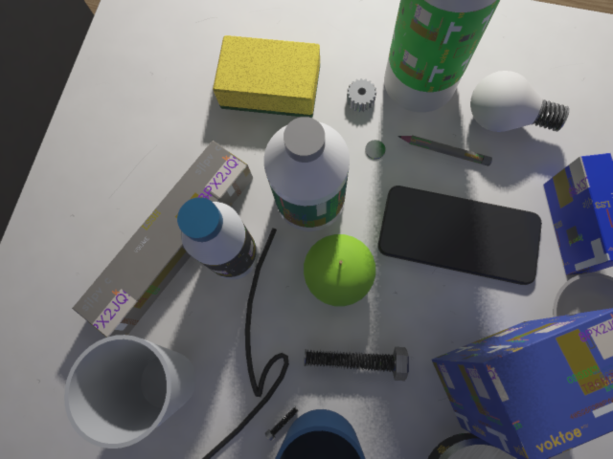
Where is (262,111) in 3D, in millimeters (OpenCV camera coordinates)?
(-45, -123, 494)

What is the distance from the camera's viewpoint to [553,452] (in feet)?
0.901

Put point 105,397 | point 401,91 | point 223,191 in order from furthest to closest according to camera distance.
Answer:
point 401,91
point 223,191
point 105,397

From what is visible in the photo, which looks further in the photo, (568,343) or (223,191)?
(223,191)

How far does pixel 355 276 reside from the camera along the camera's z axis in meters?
0.395

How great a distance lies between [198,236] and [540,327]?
25.6cm

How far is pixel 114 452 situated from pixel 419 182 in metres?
0.379

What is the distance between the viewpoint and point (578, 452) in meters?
0.407

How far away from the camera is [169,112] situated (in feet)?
1.652

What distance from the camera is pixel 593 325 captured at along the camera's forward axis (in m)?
0.292

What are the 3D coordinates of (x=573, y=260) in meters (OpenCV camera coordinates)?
(0.241, 0.028, 0.428)

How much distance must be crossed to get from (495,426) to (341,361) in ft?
0.458

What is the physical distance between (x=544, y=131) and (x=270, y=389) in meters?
0.371

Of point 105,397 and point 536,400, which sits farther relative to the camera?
point 105,397

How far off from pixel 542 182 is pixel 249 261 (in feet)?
0.976

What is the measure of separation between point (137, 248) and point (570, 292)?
1.299 feet

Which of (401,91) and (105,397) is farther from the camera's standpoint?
(401,91)

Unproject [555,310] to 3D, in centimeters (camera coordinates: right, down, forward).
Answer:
(21.8, 7.1, 41.6)

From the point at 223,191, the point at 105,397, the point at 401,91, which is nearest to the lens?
the point at 105,397

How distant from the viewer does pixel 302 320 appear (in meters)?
0.444

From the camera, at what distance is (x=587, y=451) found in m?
0.406

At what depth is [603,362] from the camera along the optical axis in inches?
11.26

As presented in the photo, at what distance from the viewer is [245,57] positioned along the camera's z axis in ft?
1.553
